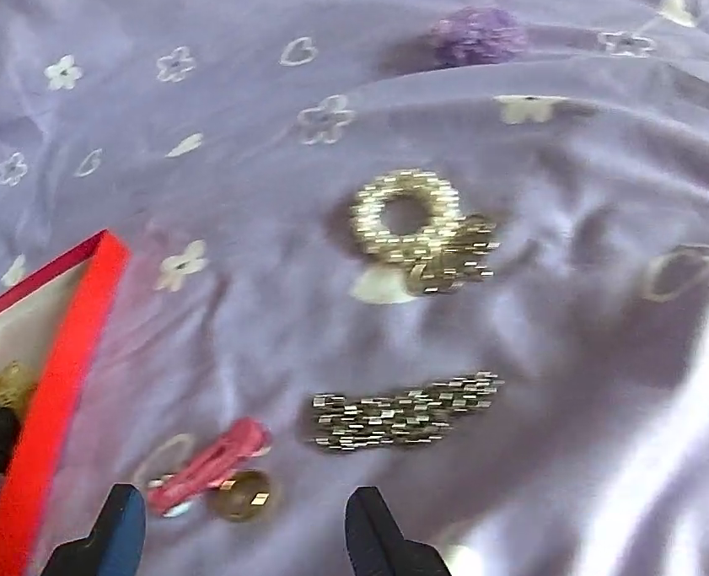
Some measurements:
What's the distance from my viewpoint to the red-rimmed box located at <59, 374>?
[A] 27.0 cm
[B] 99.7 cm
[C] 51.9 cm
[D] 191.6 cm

A

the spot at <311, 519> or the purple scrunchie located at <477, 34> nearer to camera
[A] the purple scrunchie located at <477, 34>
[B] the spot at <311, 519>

B

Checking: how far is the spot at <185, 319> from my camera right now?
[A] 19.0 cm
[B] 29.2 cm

B

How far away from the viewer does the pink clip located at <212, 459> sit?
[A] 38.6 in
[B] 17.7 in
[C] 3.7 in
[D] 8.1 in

D

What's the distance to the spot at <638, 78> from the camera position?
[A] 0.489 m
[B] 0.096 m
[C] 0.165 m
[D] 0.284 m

D

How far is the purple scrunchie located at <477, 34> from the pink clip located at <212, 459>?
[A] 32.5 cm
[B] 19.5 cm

A

